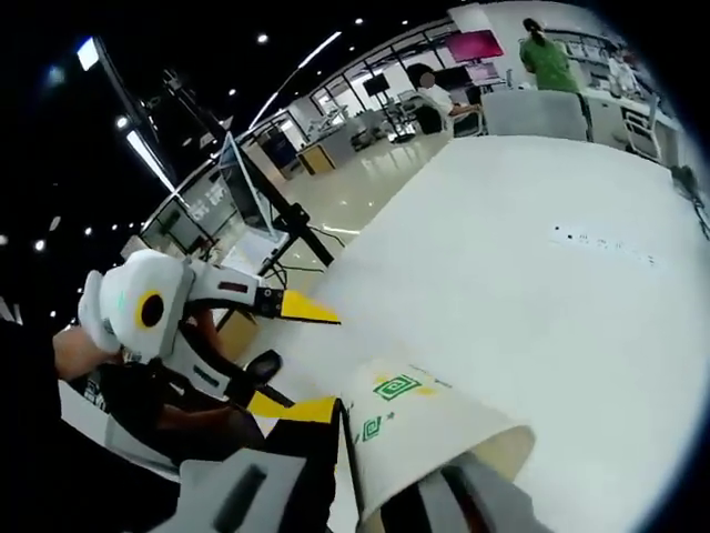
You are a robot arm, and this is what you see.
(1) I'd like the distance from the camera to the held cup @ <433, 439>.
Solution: Roughly 5.1 centimetres from the viewpoint.
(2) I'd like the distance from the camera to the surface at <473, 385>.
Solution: Roughly 24.8 centimetres from the viewpoint.
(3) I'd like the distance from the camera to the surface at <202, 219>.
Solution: Roughly 455.4 centimetres from the viewpoint.
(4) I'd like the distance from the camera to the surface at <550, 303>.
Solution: Roughly 24.9 centimetres from the viewpoint.
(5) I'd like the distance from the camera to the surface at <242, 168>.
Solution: Roughly 34.2 centimetres from the viewpoint.
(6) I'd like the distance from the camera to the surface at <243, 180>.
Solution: Roughly 37.9 centimetres from the viewpoint.
